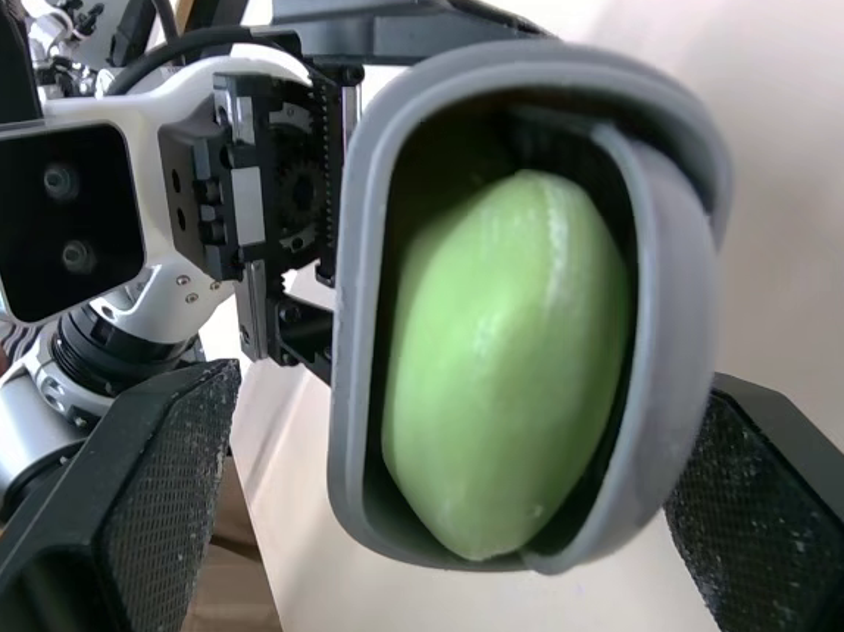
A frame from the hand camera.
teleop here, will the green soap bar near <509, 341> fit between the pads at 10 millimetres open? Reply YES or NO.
NO
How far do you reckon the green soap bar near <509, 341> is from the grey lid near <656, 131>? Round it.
3 centimetres
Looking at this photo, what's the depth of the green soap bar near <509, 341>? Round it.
6 centimetres
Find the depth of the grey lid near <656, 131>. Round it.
6 centimetres
